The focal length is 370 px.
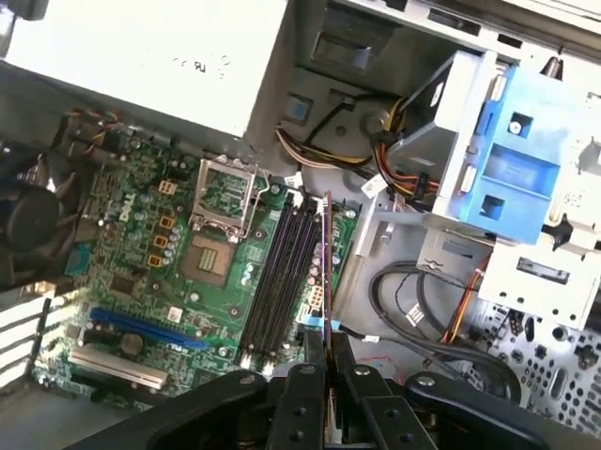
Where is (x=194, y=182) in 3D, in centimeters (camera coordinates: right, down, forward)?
(-9.7, -4.3, 33.7)

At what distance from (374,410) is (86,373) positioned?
346mm

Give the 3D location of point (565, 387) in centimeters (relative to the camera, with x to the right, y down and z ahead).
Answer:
(17.6, 10.6, 24.5)

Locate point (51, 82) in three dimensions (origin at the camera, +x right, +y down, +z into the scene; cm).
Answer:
(-14.3, -8.4, 20.9)

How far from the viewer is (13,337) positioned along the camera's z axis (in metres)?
0.308

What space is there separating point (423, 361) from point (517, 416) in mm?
289

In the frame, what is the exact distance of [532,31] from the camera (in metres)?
0.182

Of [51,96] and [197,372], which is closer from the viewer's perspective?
[51,96]

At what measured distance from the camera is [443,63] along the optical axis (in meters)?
0.219

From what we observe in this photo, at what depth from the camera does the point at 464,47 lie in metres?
0.190

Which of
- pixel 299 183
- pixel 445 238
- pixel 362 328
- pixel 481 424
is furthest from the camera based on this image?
pixel 362 328

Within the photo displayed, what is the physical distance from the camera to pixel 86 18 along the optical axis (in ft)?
0.617

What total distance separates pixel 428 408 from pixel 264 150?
22.2 cm

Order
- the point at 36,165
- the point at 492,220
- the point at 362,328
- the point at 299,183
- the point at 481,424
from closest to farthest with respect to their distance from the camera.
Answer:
1. the point at 481,424
2. the point at 492,220
3. the point at 36,165
4. the point at 299,183
5. the point at 362,328

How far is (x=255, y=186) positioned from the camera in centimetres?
33.5

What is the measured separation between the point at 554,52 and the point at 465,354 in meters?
0.229

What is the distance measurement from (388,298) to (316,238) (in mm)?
94

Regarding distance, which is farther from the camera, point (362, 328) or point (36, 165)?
point (362, 328)

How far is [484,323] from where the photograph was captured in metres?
0.357

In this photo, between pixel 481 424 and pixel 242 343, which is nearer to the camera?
pixel 481 424

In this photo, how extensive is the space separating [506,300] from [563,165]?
7.5 cm

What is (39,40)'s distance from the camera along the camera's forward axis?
18.8 centimetres

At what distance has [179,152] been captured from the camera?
33.5cm
